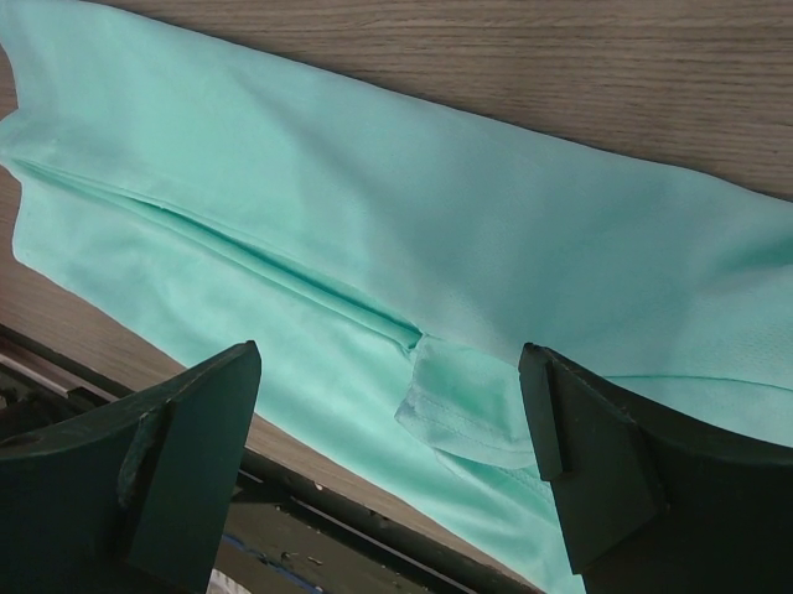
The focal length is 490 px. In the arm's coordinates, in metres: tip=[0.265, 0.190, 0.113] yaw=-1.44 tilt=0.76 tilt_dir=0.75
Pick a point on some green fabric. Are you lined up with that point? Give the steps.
Green fabric: at (224, 192)
Going straight down, the gripper lands at: (490, 286)
Offset right in the image ≈ -0.165 m
Offset up in the image ≈ 0.038 m
Image right, in the arm's axes = (cos(yaw), sin(yaw)) = (cos(-1.44), sin(-1.44)) = (0.130, -0.991)
Image up, in the arm's axes = (-sin(yaw), cos(yaw)) = (0.991, 0.130)
Move = offset right × image right + offset up × image up = -0.165 × (0.130, -0.991) + 0.038 × (0.991, 0.130) = (0.016, 0.168) m
Target = tip + move = (0.265, 0.190) + (0.016, 0.168) = (0.281, 0.358) m
Length of the move = √(0.016² + 0.168²) = 0.169 m
Lined up (within 0.02 m)? 0.169 ≥ 0.02, so no
